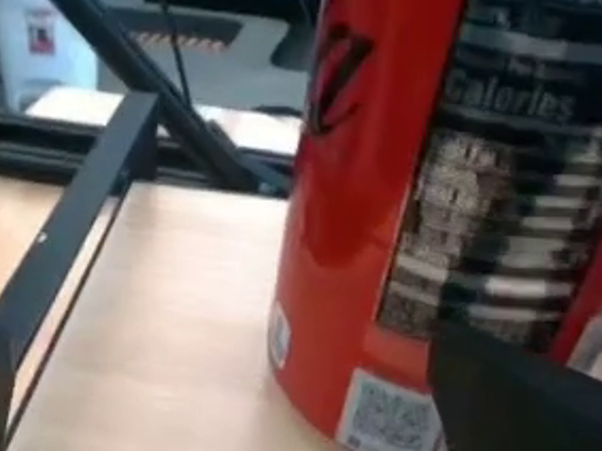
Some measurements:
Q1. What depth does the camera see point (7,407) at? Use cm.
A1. It's 9.7 cm away.

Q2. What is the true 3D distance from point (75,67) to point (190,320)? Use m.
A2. They're about 2.286 m apart.

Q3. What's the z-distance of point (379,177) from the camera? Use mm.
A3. 118 mm.

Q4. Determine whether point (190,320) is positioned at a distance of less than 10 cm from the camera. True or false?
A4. False

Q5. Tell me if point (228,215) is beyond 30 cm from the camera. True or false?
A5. False

